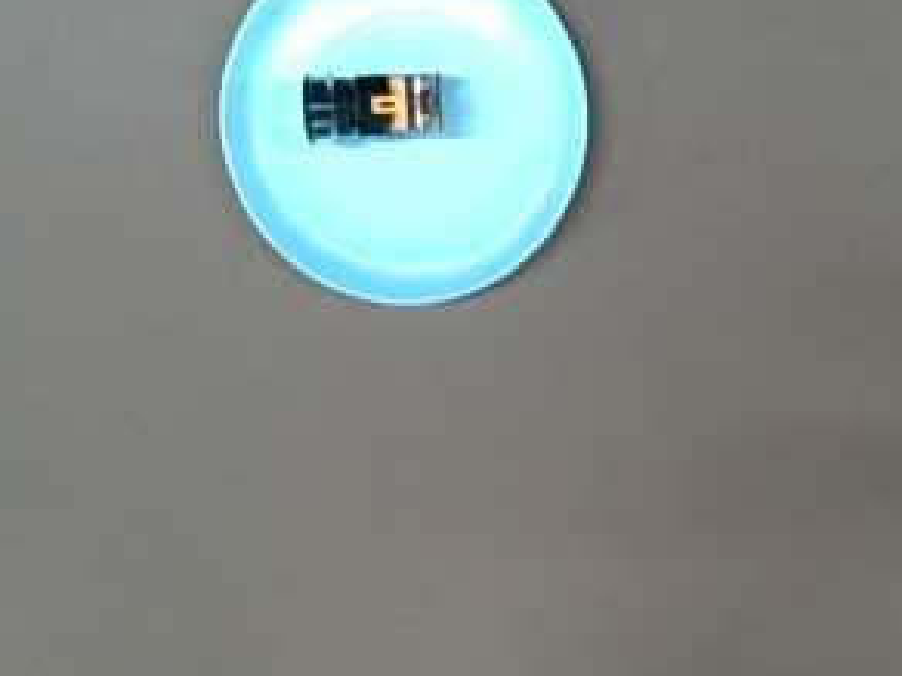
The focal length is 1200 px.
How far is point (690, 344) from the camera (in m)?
0.62
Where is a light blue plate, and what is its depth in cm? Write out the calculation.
Position in the image: (406, 220)
Edge pixels: (220, 117), (585, 117)
Apparent span = 585 - 220 = 365 px
Actual span ≈ 18.3 cm
Depth = focal length × actual span / apparent span = 1200 × 18.3 / 365 = 60.2 cm
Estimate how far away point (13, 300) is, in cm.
64.0
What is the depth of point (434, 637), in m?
0.66
